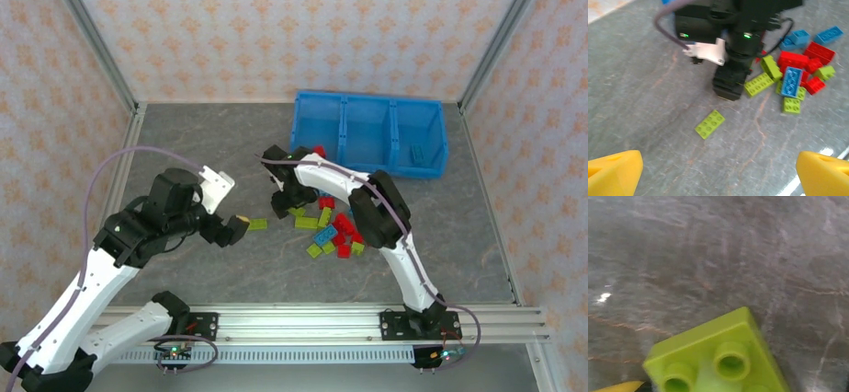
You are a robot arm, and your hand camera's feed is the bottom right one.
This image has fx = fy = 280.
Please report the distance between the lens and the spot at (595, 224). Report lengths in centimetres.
7.6 cm
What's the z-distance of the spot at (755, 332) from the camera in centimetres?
7.7 cm
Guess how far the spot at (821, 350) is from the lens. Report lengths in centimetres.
8.4 cm
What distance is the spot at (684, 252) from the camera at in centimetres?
7.6 cm
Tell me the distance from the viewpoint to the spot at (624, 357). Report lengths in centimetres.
9.1 cm
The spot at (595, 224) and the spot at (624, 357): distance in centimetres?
4.1 cm
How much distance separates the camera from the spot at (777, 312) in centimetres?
8.1 cm
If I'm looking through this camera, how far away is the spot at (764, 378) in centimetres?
7.9 cm
